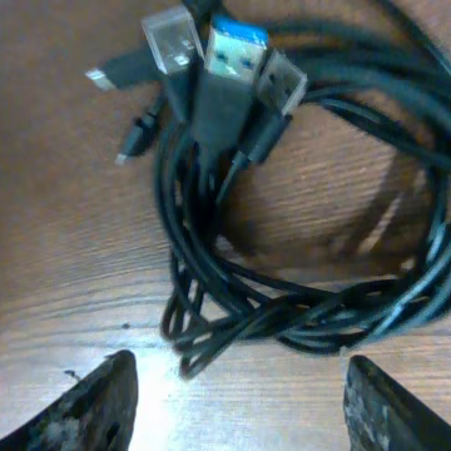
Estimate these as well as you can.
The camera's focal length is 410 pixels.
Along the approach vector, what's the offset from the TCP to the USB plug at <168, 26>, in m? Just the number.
0.047
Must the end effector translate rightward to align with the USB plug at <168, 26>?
no
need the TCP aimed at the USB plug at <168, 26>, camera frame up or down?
up
